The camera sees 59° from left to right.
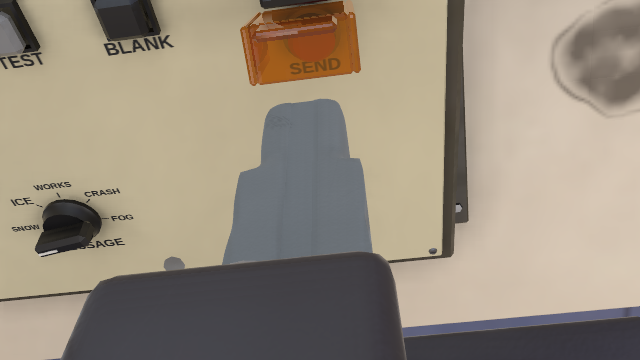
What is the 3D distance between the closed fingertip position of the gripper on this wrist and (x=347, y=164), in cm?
3.7

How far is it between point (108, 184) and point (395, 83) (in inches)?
7.60

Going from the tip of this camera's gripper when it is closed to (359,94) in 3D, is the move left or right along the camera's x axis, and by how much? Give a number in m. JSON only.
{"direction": "right", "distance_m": 0.025}

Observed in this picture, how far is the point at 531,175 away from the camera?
0.438 meters

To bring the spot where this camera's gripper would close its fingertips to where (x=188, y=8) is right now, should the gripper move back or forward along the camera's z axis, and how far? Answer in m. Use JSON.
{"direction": "forward", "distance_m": 0.126}

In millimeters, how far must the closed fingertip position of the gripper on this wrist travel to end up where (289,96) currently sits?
168

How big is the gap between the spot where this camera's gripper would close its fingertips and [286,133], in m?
0.022

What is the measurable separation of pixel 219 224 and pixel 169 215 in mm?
34

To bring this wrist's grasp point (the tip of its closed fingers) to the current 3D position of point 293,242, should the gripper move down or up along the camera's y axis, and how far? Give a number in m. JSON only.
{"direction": "down", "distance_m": 0.022}

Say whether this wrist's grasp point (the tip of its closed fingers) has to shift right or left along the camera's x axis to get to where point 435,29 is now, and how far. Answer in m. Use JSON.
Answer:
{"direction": "right", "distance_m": 0.063}

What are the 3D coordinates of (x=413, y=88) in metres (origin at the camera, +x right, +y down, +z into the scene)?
(0.053, -0.051, 0.319)

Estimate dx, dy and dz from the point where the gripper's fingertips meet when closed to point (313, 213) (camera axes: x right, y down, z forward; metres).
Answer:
(0.001, 0.017, -0.047)

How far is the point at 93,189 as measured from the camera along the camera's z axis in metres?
0.367

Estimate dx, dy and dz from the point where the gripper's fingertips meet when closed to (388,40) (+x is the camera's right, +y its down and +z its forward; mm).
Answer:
(39, -63, 140)

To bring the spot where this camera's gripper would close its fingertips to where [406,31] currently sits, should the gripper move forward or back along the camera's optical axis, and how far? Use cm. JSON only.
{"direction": "forward", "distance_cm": 13.7}

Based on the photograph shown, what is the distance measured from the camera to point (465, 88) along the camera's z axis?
0.413 meters

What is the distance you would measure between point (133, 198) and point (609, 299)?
15.51 inches

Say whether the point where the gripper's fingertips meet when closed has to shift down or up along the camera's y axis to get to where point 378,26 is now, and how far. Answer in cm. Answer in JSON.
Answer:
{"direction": "up", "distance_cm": 6.9}

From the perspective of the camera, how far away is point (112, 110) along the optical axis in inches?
12.79

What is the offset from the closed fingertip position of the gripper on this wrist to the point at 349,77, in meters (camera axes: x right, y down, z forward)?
(0.019, -0.047, 0.155)
